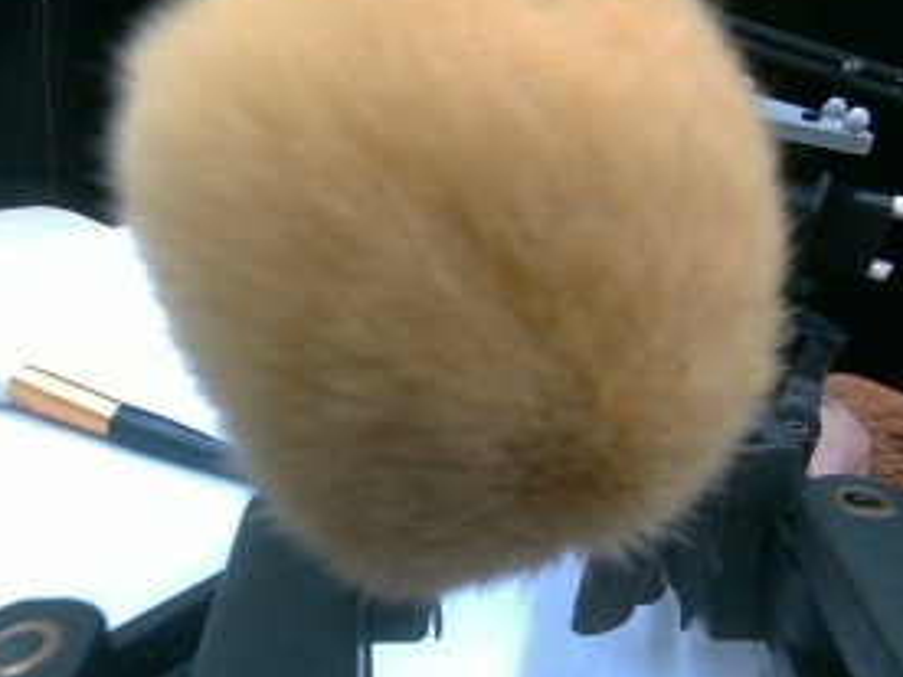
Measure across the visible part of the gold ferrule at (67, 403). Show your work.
True size ≈ 4.5 cm
Edge pixels: (11, 381), (108, 420)
Apparent size = √((108 - 11)² + (420 - 381)²) = 105 px
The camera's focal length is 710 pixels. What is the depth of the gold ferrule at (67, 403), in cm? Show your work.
Depth = focal length × true size / apparent size = 710 × 4.5 / 105 = 30.4 cm
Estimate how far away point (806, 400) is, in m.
0.174
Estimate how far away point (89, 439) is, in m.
0.314
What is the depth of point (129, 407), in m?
0.315
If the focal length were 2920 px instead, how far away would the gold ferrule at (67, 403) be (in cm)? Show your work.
Depth = focal length × true size / apparent size = 2920 × 4.5 / 105 = 125.1 cm
